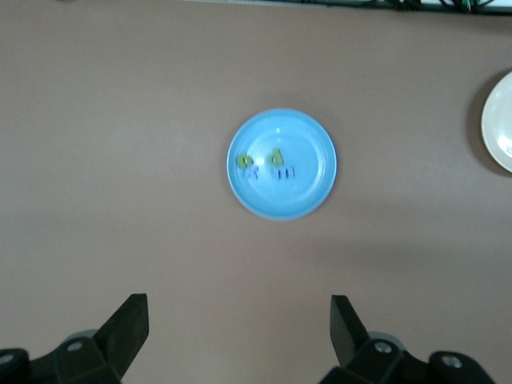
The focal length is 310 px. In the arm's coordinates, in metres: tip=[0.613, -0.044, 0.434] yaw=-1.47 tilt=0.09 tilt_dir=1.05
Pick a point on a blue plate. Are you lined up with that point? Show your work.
Blue plate: at (282, 154)
Going straight down, the gripper lands at: (270, 219)
Offset right in the image ≈ 0.024 m
Offset up in the image ≈ 0.125 m
Image right, in the arm's axes = (cos(yaw), sin(yaw)) = (cos(-1.47), sin(-1.47)) = (0.101, -0.995)
Image up, in the arm's axes = (-sin(yaw), cos(yaw)) = (0.995, 0.101)
Move = offset right × image right + offset up × image up = 0.024 × (0.101, -0.995) + 0.125 × (0.995, 0.101) = (0.127, -0.011) m
New position = tip + move = (0.613, -0.044) + (0.127, -0.011) = (0.740, -0.055) m
Distance to move = √(0.127² + (-0.011)²) = 0.127 m
Lined up (within 0.02 m)? 0.127 ≥ 0.02, so no
